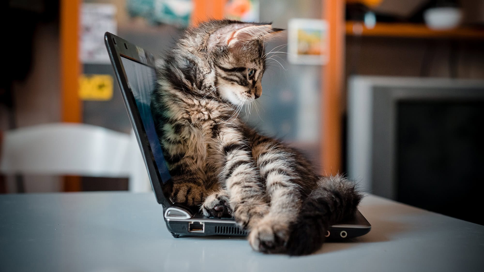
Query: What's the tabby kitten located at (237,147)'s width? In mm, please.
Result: The tabby kitten located at (237,147): about 103 mm.
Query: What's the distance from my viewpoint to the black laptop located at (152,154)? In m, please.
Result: Looks like 0.442 m.
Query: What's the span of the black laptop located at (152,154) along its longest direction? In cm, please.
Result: That's around 27.2 cm.
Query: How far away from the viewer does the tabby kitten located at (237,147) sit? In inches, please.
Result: 20.8 in or so.
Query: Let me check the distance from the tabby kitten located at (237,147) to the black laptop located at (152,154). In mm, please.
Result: approx 114 mm
